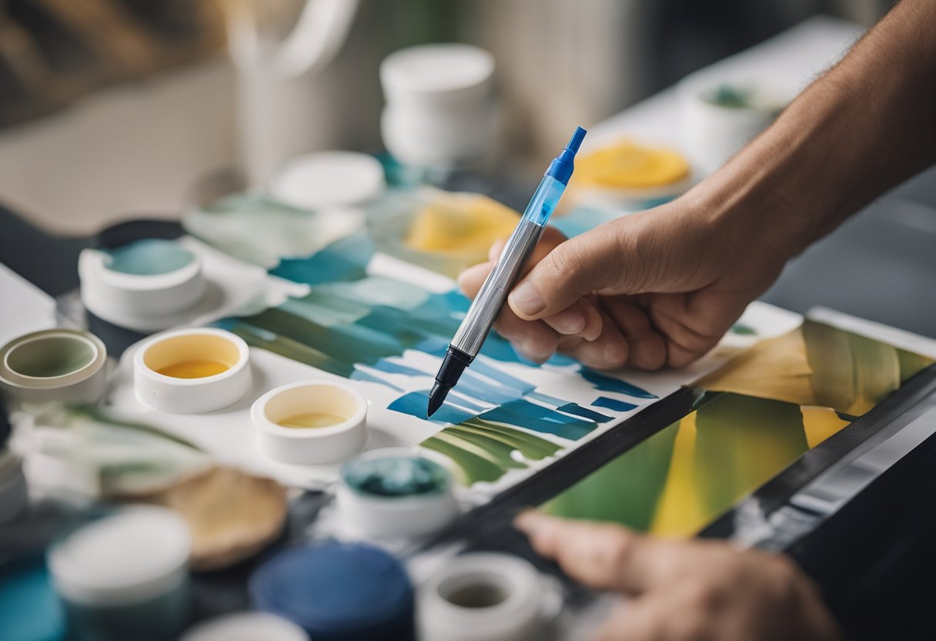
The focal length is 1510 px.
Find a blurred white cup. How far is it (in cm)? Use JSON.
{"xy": [440, 106], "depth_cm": 86.2}
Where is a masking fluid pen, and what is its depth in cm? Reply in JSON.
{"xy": [505, 273], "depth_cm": 66.0}
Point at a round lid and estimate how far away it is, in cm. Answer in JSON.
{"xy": [122, 557], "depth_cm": 53.6}
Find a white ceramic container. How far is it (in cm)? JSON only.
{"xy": [311, 437], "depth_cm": 60.8}
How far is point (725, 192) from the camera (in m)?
0.681
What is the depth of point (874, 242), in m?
0.840
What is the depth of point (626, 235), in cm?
65.6
